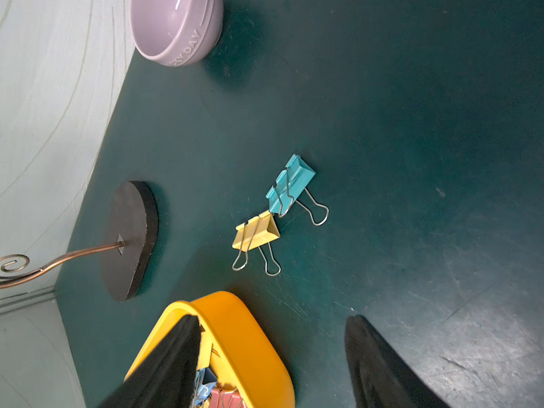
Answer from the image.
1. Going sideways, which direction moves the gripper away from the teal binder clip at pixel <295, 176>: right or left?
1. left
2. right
1
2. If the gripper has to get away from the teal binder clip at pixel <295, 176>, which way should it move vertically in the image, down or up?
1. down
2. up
1
